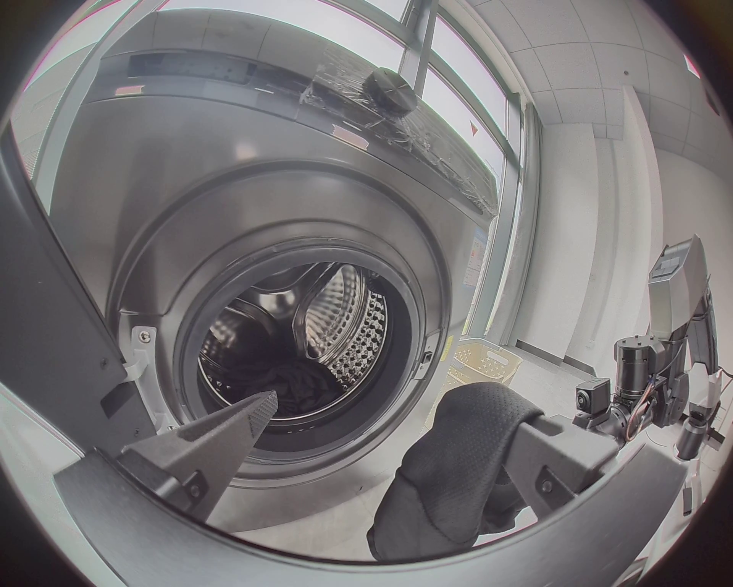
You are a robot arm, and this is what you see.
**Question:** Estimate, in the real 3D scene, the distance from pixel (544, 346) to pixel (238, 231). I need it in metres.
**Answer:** About 2.645m.

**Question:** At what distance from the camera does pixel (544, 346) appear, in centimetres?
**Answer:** Depth: 167.2cm.

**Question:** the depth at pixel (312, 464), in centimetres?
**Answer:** Somewhere near 25.9cm.

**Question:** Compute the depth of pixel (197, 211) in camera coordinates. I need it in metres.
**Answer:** 0.112m or so.

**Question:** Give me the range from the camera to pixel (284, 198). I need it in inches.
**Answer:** 5.8in, roughly.

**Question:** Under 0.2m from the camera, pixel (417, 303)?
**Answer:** no

